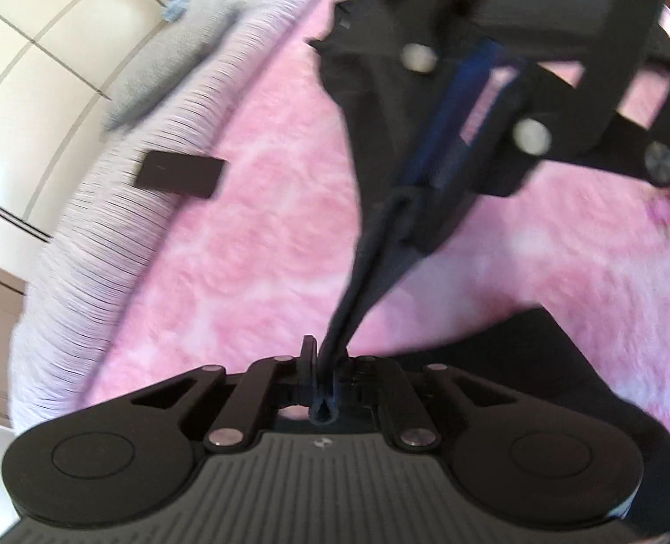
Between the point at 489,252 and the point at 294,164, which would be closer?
the point at 489,252

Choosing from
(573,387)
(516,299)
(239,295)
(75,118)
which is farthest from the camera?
(75,118)

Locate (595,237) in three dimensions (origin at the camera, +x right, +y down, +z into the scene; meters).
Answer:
(0.183, -0.025, 0.176)

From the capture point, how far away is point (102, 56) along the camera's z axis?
1.278 metres

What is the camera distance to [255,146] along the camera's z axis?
465 millimetres

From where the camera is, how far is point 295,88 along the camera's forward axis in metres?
0.490

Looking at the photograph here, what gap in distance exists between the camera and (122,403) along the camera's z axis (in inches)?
2.55

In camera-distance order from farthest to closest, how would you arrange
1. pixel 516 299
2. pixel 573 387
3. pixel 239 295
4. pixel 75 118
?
pixel 75 118 → pixel 239 295 → pixel 516 299 → pixel 573 387

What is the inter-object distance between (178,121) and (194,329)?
38.5cm

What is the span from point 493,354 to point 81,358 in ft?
1.883

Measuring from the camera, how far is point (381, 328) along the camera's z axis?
0.241 m

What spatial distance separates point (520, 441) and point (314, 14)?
942 mm

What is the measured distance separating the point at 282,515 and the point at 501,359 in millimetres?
178

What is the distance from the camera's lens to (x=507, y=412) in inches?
2.56

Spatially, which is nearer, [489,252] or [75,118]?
[489,252]

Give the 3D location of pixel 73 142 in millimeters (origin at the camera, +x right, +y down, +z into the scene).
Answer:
(-1511, -764, 1341)

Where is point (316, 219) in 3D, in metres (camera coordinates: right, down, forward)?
(-0.018, -0.053, 0.328)

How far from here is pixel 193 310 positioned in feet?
1.240

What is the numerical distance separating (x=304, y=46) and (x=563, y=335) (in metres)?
0.686

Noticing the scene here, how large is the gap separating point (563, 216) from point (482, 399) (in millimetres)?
188

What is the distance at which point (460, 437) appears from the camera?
0.060 metres

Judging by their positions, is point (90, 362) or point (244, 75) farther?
point (244, 75)

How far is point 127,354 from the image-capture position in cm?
42.2
